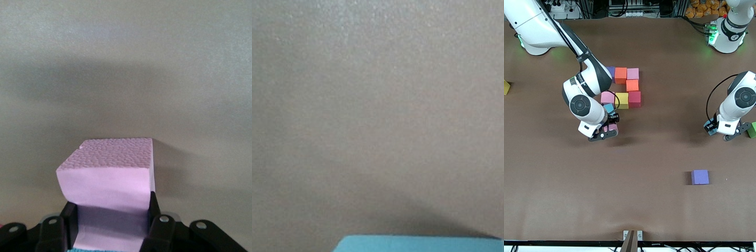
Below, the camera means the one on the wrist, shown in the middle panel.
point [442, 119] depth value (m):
0.165
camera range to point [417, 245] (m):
0.157
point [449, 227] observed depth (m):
0.167
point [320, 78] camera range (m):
0.175
